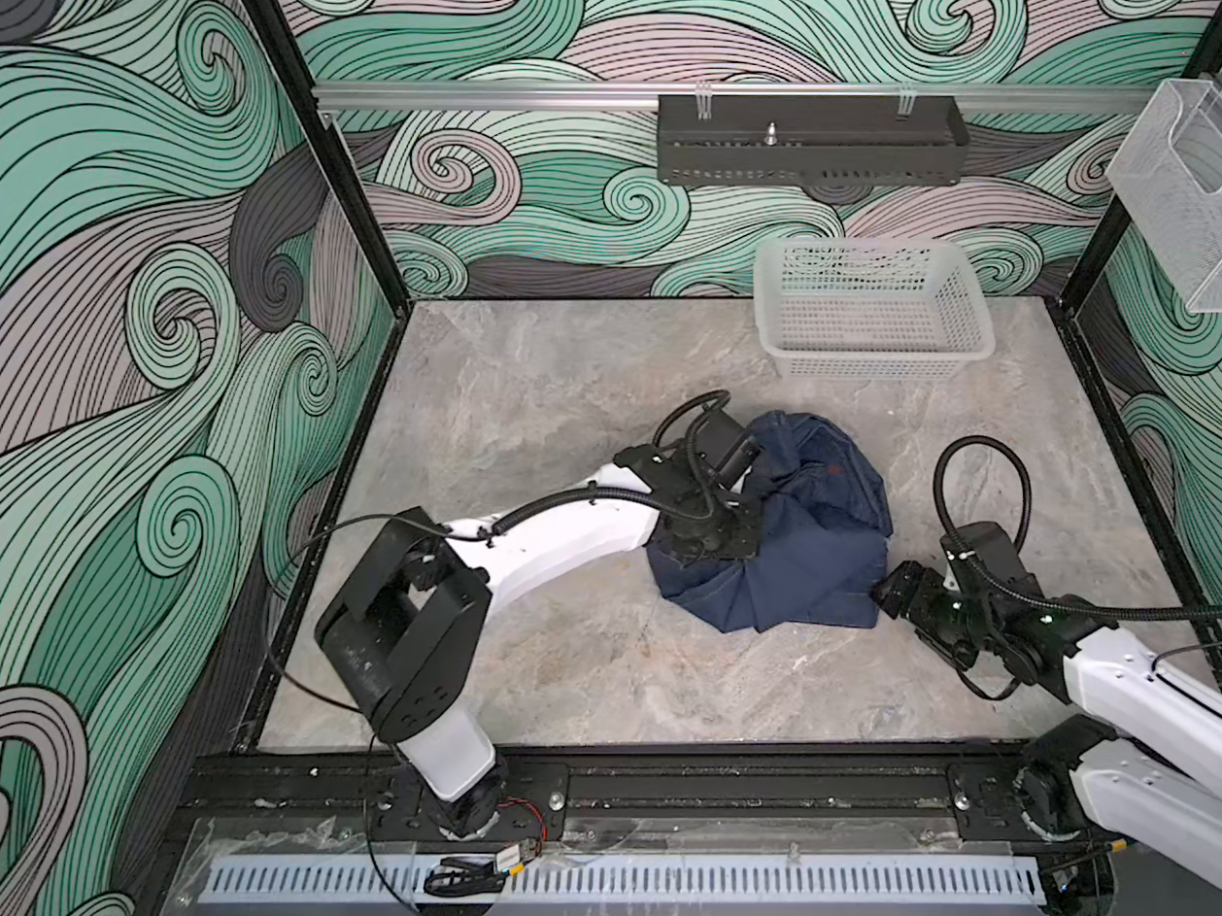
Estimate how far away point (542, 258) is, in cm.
123.4
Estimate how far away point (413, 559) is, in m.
0.488
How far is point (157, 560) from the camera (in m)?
0.732
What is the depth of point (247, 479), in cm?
87.6
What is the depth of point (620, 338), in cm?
120.6
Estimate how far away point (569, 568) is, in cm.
55.5
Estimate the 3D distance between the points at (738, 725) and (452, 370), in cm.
69.8
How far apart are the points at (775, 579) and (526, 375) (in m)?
0.530
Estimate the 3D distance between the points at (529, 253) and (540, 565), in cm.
79.8
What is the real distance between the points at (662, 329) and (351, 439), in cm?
52.8
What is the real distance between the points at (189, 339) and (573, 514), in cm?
54.5
